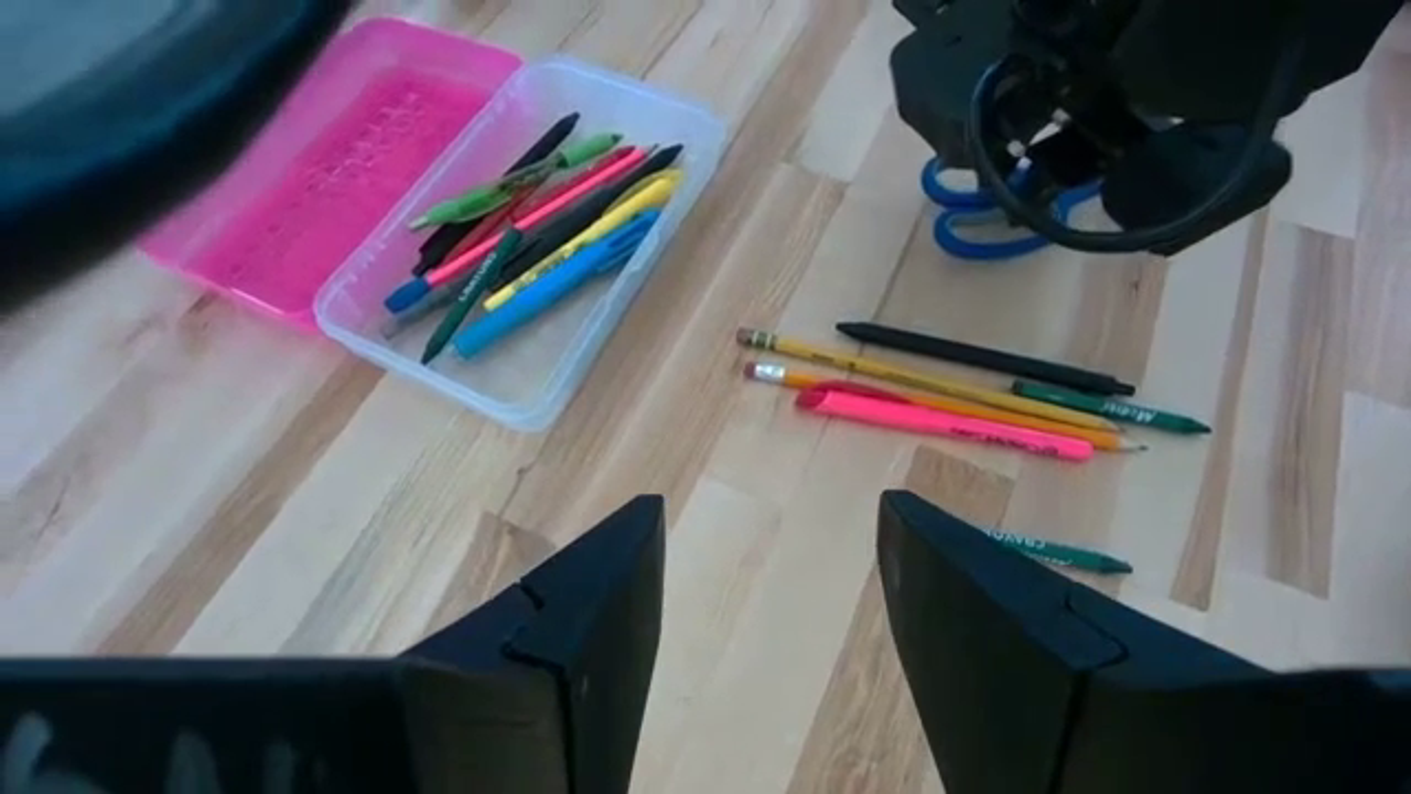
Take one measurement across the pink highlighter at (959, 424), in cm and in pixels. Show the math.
Actual size ≈ 13.7 cm
Opposite edges: (802, 393), (1092, 451)
Size in pixels = √((1092 - 802)² + (451 - 393)²) = 296 px
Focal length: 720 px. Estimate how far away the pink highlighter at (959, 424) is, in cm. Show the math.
Distance from the camera = focal length × actual size / size in pixels = 720 × 13.7 / 296 = 33.3 cm
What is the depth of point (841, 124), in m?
0.446
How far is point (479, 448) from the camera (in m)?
0.351
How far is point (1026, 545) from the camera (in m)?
0.314
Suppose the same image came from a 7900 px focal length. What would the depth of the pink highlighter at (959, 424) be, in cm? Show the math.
Distance from the camera = focal length × actual size / size in pixels = 7900 × 13.7 / 296 = 365.6 cm
